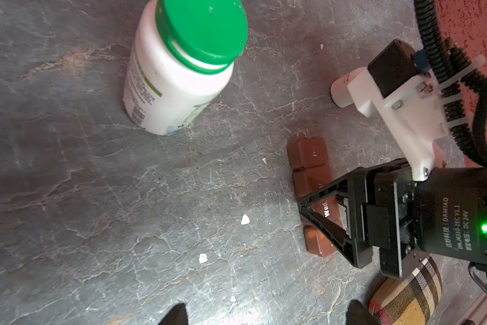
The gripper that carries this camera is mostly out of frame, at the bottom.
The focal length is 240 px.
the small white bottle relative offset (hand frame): left 0.030 m, up 0.091 m and forward 0.053 m
